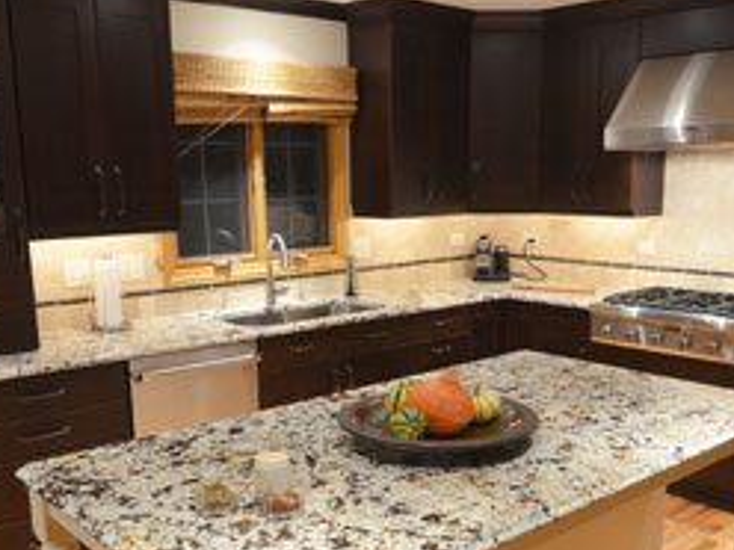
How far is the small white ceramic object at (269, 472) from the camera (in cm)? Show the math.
Opposite edges: (266, 450), (266, 500)
Actual size: about 10.4 cm
Size in pixels = 500 - 450 = 50 px
Focal length: about 850 px
Distance = focal length * actual size / size in pixels = 850 * 10.4 / 50 = 176.8 cm
